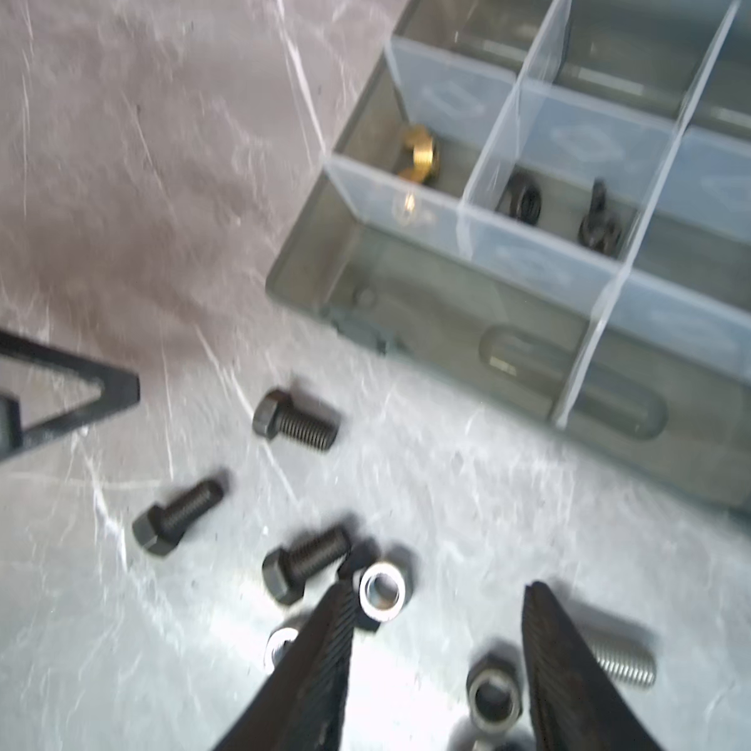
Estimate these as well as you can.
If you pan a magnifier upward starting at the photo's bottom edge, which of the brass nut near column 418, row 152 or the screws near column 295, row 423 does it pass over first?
the screws
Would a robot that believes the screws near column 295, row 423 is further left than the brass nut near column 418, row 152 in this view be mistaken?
no
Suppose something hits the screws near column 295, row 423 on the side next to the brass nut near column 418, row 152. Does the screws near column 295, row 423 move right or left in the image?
left
